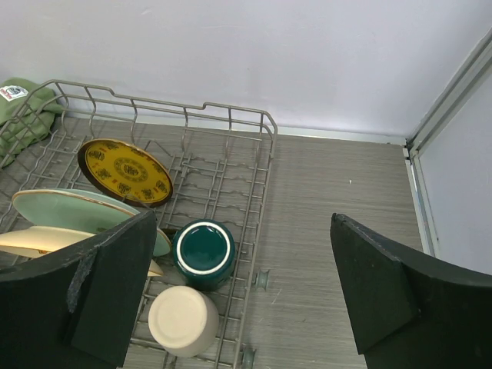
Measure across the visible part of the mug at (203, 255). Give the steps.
Real size: about 8.0 cm
Opposite edges: (173, 255), (235, 255)
Size in pixels = 235 - 173 = 62 px
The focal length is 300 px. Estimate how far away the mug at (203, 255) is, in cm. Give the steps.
Depth = focal length * real size / size in pixels = 300 * 8.0 / 62 = 38.7 cm
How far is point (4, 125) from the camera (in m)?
0.544
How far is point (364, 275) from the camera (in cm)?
10.6
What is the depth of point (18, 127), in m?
0.558
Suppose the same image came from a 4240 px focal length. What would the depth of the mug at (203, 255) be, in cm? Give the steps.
Depth = focal length * real size / size in pixels = 4240 * 8.0 / 62 = 547.1 cm
